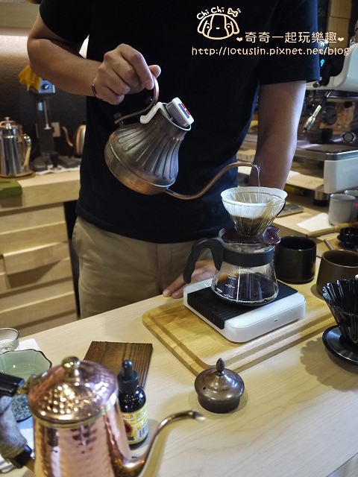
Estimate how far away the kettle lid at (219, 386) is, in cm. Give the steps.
Edges: (201, 371), (237, 407)
True size ≈ 6.3 cm
Size in the image = √((237 - 201)² + (407 - 371)²) = 51 px
Focal length ≈ 390 px
Distance from the camera = focal length × true size / size in the image = 390 × 6.3 / 51 = 48.2 cm
